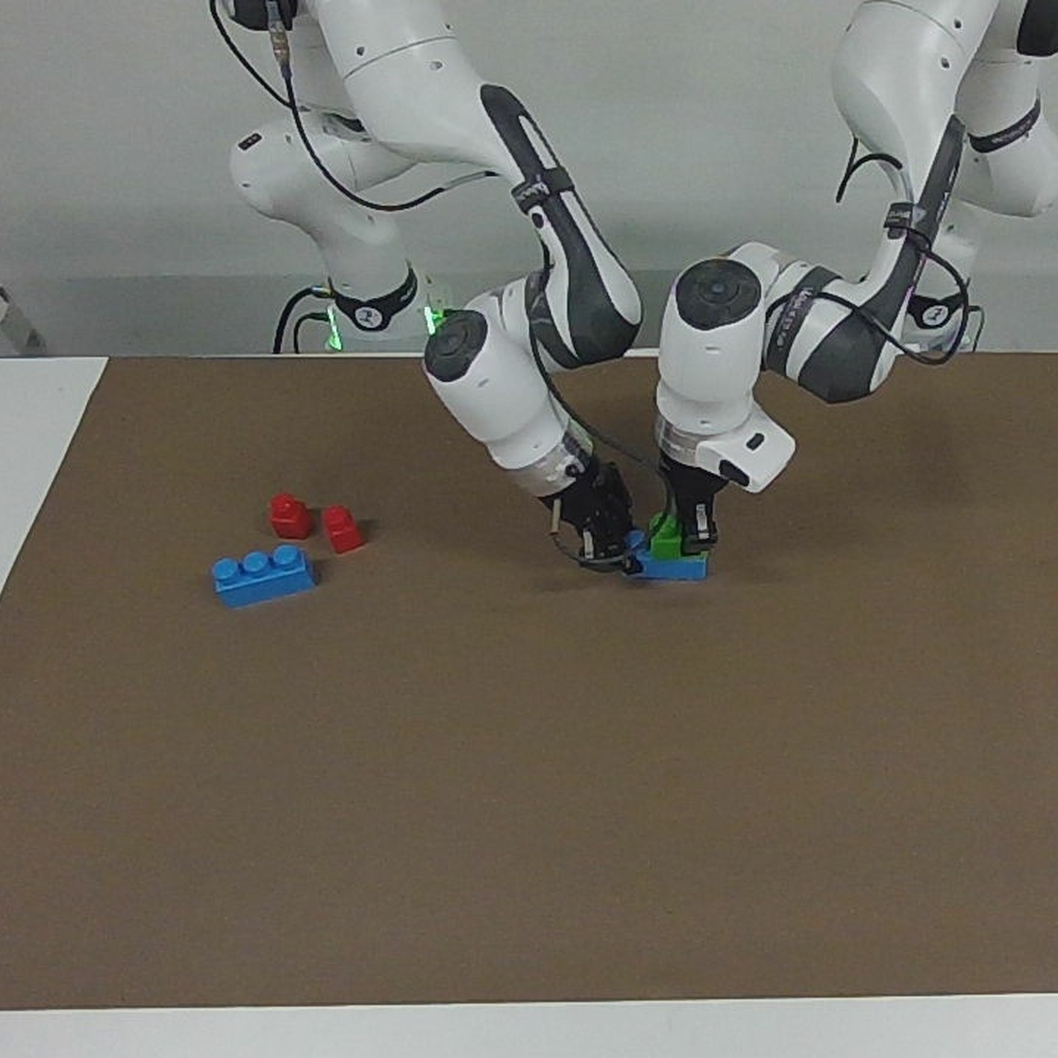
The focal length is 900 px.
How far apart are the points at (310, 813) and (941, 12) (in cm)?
91.1
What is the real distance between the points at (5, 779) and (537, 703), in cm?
51.9
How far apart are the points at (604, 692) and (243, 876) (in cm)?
37.8
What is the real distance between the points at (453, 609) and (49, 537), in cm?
48.9
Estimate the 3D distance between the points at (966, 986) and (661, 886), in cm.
27.9
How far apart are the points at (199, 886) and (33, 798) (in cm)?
19.9
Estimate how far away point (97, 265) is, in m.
1.833
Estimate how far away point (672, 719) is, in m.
0.932
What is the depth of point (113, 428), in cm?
114.5
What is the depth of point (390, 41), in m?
0.752
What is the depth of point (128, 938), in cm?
80.4
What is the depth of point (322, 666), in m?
0.963
